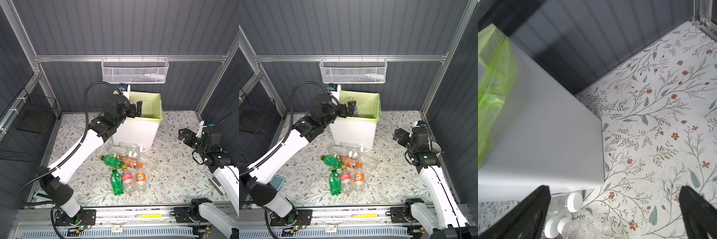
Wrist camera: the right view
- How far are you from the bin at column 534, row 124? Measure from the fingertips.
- Approx. 179mm
